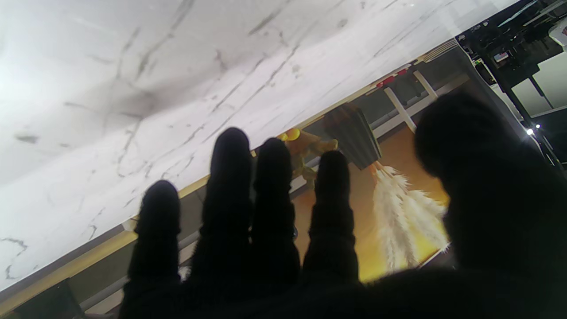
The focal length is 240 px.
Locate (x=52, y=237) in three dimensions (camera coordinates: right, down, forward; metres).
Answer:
(-0.217, 0.076, 0.232)

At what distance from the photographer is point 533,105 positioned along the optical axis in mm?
2220

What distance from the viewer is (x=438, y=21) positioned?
0.250 metres

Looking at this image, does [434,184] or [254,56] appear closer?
[254,56]

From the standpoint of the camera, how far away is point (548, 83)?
2140mm

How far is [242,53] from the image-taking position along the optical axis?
0.414 ft

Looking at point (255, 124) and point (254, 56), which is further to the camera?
point (255, 124)

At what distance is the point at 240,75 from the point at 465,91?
2.954ft

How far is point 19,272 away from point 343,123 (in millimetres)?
694

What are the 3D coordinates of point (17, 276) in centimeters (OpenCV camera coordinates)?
(-31.0, 14.0, 28.2)

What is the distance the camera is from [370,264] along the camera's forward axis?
2.226 feet

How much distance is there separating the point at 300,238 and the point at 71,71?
0.623m

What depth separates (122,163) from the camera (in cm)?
17.0

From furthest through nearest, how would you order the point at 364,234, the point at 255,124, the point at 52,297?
the point at 364,234, the point at 52,297, the point at 255,124

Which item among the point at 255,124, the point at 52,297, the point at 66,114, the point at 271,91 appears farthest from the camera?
the point at 52,297

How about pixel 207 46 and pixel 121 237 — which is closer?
pixel 207 46

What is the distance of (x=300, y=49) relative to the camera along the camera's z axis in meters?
0.154

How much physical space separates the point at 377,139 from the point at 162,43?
708mm

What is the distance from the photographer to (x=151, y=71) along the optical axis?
0.104 metres

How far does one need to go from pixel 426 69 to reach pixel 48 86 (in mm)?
920

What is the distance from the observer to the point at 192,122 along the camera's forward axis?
0.559ft

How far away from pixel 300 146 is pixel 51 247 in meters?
0.542

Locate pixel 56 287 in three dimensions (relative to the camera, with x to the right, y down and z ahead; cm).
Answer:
(-47.0, 27.4, 50.8)
